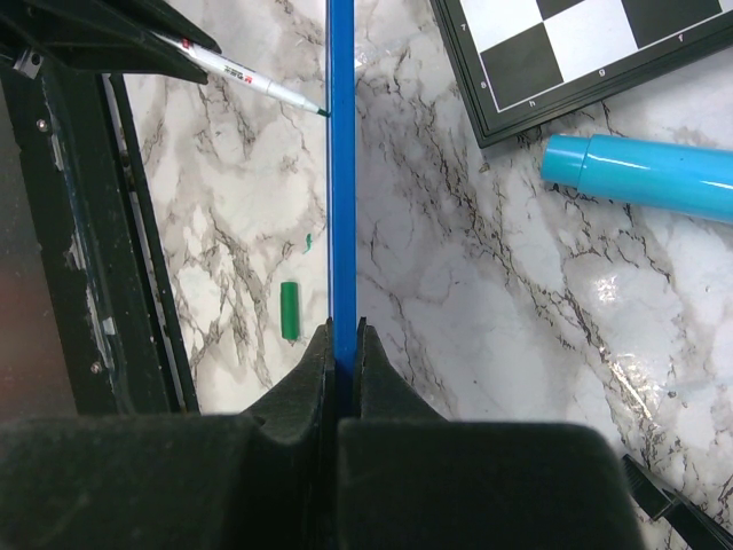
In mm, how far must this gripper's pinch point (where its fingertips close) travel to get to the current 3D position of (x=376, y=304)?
161

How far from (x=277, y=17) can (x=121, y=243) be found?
237 millimetres

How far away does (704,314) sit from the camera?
0.24 metres

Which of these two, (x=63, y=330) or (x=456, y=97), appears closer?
(x=456, y=97)

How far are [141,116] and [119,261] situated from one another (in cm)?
13.0

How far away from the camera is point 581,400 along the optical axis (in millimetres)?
262

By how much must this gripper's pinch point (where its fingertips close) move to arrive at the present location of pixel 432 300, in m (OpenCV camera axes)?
(0.047, -0.004, 0.145)

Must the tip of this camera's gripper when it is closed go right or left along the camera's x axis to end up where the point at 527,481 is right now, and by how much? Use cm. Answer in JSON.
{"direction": "right", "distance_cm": 1.7}

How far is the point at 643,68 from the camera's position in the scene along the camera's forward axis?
0.22 metres

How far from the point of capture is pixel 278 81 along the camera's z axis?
32.8cm

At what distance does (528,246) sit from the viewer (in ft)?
0.88

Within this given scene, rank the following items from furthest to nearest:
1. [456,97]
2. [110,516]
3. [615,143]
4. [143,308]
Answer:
[143,308]
[456,97]
[615,143]
[110,516]

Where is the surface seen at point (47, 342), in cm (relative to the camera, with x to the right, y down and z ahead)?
(-32.9, 6.6, 45.3)

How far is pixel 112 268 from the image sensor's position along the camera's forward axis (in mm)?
410

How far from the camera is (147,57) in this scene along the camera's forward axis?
236mm

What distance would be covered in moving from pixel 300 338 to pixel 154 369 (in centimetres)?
15.9

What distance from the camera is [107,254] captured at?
41.1 centimetres

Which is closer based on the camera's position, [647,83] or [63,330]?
[647,83]

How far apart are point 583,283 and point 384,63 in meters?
0.19

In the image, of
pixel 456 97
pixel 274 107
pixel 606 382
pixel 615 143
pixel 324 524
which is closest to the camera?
pixel 324 524

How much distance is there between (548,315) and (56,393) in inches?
18.65

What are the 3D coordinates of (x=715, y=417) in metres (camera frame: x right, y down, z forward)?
(0.185, 0.075, 0.237)

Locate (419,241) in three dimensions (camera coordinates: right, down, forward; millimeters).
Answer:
(33, -24, 294)

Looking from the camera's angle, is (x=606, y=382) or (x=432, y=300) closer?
(x=606, y=382)

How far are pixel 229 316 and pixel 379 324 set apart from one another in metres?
0.13

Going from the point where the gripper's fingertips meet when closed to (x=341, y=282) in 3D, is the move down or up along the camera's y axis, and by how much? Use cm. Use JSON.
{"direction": "up", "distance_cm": 1.8}

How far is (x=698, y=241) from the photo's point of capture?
0.771 feet
